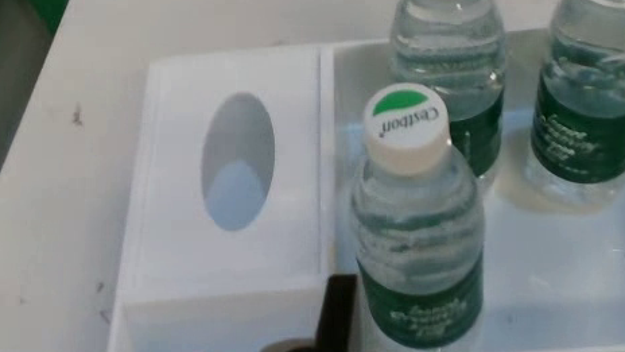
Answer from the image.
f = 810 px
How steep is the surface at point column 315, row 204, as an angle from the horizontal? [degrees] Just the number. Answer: 4
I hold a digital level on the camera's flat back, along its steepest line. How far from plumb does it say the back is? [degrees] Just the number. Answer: 55
